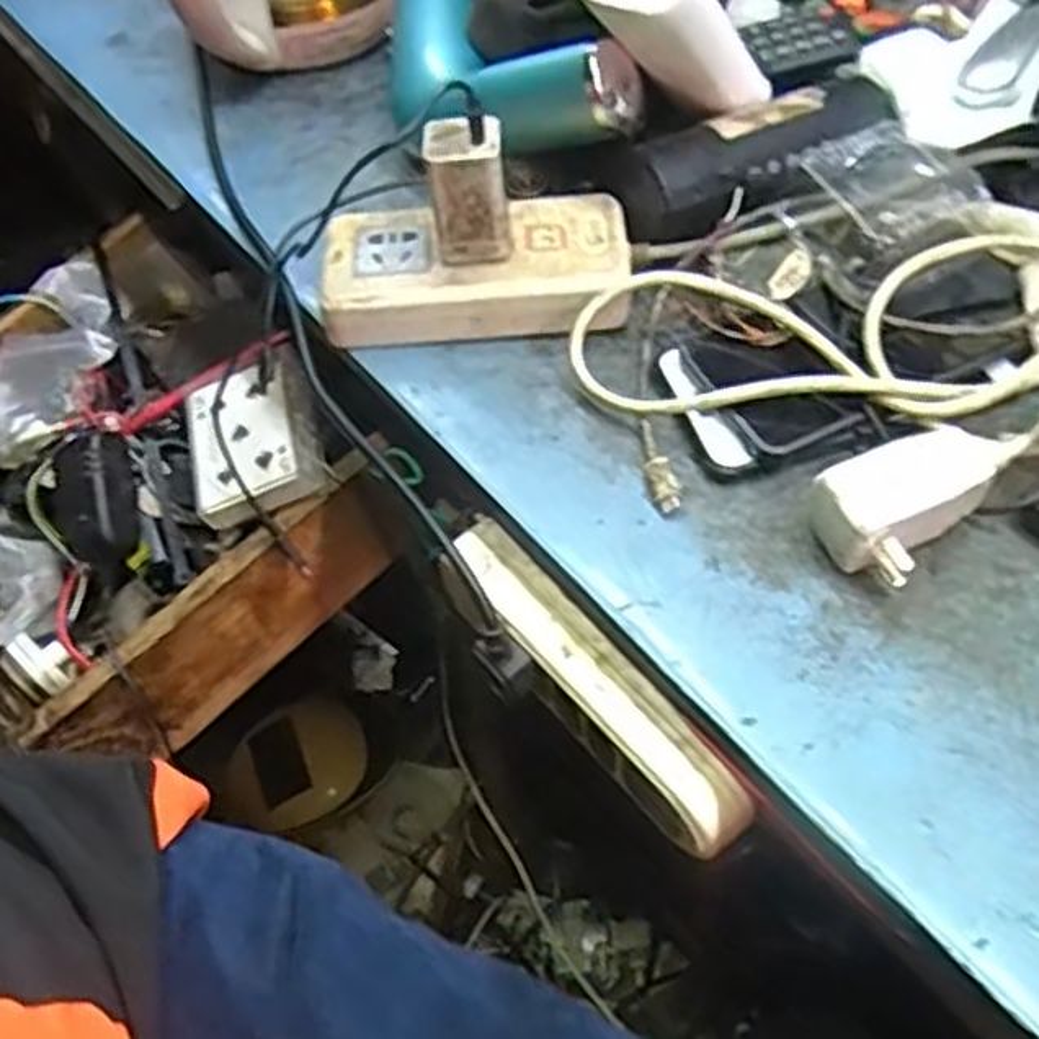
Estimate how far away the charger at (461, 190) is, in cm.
49.8
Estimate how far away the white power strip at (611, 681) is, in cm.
46.3
